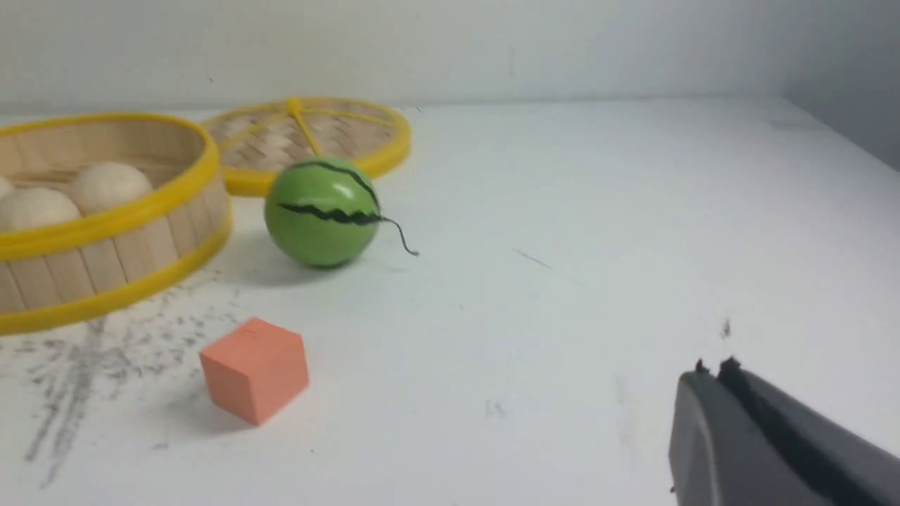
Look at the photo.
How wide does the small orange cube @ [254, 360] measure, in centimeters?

5.5 centimeters

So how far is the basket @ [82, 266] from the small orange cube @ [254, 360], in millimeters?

150 millimeters

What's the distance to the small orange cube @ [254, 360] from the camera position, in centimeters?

30.9 centimeters

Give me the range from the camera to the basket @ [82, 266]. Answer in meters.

0.379 meters

